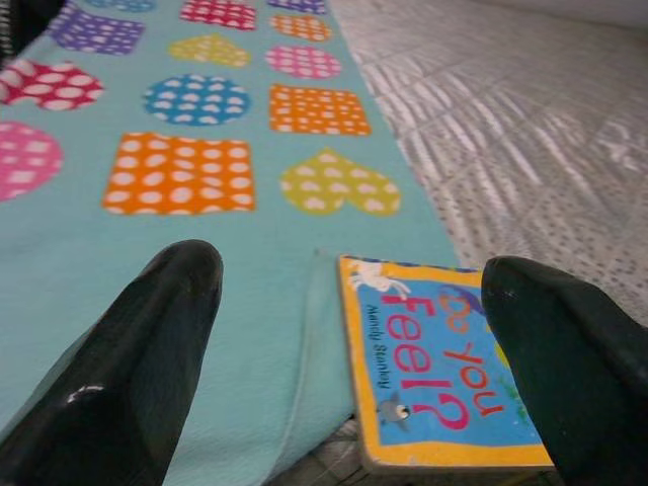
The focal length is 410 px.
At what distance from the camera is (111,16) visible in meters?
0.662

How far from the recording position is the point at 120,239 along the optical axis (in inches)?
12.85

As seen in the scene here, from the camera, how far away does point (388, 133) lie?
547 mm

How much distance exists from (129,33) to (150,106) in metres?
0.232

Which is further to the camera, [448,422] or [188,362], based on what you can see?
[448,422]

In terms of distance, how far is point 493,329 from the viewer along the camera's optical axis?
10.0cm

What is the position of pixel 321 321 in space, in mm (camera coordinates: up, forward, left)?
(-57, 293, 6)

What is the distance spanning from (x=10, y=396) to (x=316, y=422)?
0.172 meters

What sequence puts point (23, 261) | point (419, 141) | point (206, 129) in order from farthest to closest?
point (419, 141) > point (206, 129) > point (23, 261)

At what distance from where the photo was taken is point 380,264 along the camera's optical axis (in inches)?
13.65

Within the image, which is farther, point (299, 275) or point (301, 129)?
point (301, 129)

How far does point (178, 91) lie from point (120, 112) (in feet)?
0.296

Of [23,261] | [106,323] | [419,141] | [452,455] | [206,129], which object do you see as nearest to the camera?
[106,323]

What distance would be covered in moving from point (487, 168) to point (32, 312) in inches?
19.54

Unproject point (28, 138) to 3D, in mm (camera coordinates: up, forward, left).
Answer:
(101, 399, 295)

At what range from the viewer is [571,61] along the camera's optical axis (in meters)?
1.002

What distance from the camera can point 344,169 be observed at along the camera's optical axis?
46.4cm

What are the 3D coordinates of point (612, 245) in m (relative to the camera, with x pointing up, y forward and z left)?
(-0.004, 0.454, -0.313)

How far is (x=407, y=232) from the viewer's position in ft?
1.308

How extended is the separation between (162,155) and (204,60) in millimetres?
269

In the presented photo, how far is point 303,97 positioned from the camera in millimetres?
585

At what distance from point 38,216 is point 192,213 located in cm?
11.8

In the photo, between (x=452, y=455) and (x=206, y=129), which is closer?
(x=452, y=455)
